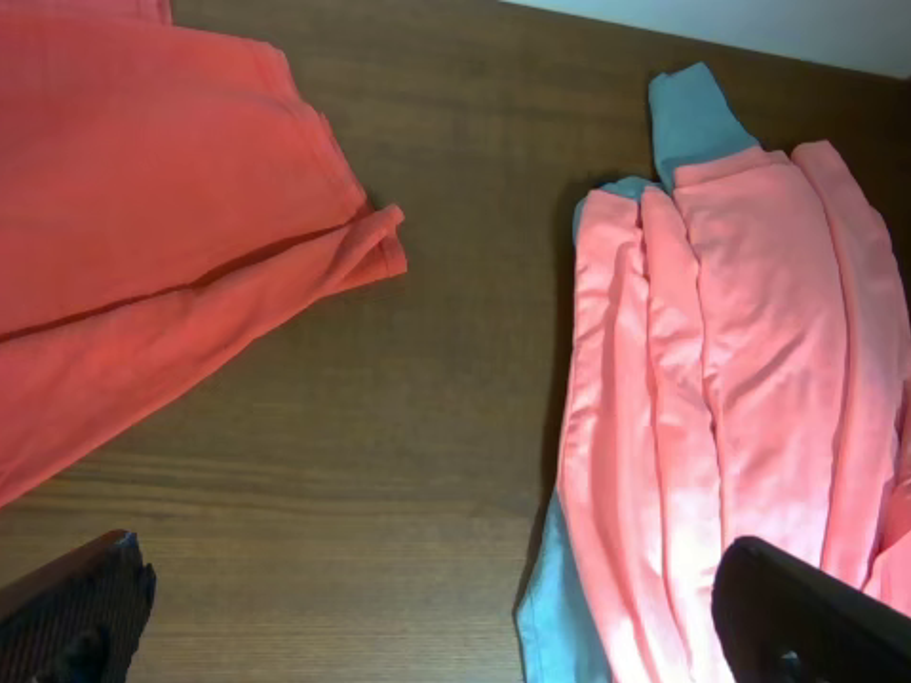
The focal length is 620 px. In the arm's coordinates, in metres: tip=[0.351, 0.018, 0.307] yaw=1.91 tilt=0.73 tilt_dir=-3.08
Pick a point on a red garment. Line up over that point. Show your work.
Red garment: at (99, 210)
Where the gripper would land: (314, 522)
Gap right in the picture ≈ -0.150 m
Gap up in the picture ≈ 0.196 m
Picture right, in the arm's axes = (cos(yaw), sin(yaw)) = (cos(1.91), sin(1.91)) = (-0.333, 0.943)
Picture up, in the arm's axes = (-sin(yaw), cos(yaw)) = (-0.943, -0.333)
Move = gap right · picture right + gap up · picture up = -0.150 · (-0.333, 0.943) + 0.196 · (-0.943, -0.333) = (-0.135, -0.207) m
New position = tip + move = (0.351, 0.018) + (-0.135, -0.207) = (0.216, -0.189) m
Distance to move = √((-0.135)² + (-0.207)²) = 0.247 m
Lined up to begin with (within 0.02 m)? 0.247 ≥ 0.02, so no
